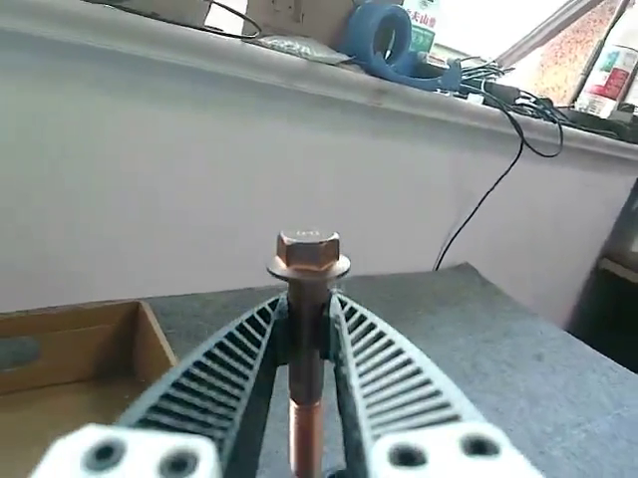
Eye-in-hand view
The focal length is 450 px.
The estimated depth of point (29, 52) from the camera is 31.5 centimetres.
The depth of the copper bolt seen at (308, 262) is 11.5 centimetres.
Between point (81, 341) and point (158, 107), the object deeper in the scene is point (158, 107).
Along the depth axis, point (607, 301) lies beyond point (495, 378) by 56.0 centimetres.
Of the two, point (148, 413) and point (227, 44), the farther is point (227, 44).
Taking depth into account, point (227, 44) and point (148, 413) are 33.6 centimetres apart.
